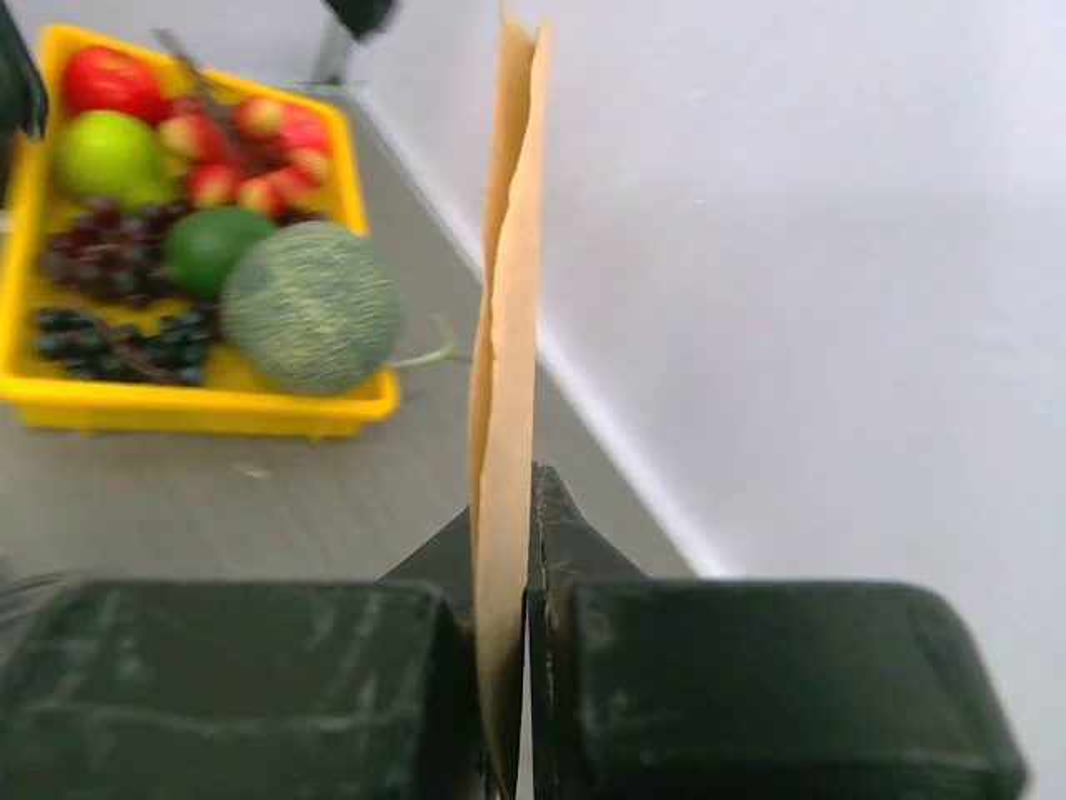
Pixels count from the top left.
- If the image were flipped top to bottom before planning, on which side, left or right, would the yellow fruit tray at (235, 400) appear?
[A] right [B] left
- [B]
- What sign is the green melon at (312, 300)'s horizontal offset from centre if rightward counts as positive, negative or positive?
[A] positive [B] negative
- [B]
